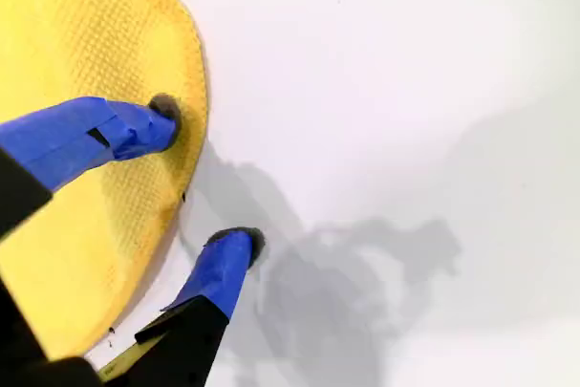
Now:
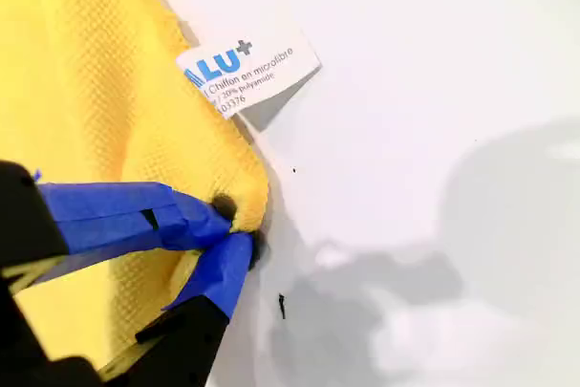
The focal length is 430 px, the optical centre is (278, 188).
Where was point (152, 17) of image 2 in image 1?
out of view
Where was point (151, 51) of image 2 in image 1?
out of view
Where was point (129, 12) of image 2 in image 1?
out of view
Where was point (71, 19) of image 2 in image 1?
out of view
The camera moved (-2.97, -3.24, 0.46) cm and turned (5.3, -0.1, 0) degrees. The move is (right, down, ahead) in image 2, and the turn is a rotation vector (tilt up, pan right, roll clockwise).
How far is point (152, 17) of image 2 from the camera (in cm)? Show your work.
Match in image 1: out of view, so can't triangulate
Depth: about 15.9 cm
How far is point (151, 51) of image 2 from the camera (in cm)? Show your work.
Match in image 1: out of view, so can't triangulate
Depth: about 15.7 cm
